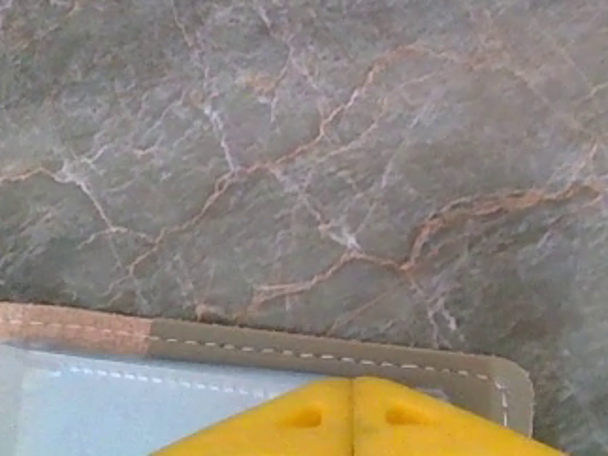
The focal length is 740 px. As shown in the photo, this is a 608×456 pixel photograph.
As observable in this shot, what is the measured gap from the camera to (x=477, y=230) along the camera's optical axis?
111 millimetres

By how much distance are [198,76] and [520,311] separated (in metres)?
0.063

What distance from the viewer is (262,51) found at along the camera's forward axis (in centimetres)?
11.9

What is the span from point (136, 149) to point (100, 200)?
10 mm

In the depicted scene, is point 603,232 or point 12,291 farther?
point 12,291

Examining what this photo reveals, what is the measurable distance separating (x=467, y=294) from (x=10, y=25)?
0.298 feet

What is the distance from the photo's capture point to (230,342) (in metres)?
0.119

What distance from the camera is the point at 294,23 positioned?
118 mm

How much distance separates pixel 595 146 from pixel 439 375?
0.041m

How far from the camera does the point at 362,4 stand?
11.5 centimetres

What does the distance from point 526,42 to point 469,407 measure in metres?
0.056

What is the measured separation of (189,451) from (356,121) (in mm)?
58

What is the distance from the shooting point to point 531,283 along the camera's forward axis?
0.109 metres

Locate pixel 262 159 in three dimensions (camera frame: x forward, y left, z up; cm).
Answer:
(11.9, 0.7, 1.1)

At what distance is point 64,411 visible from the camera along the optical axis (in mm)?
121

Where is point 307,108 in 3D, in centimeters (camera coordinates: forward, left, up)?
(11.7, -0.1, 1.9)

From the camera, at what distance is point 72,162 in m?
0.126

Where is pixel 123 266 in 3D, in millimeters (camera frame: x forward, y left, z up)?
(124, 29, -6)

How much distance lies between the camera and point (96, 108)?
125 mm
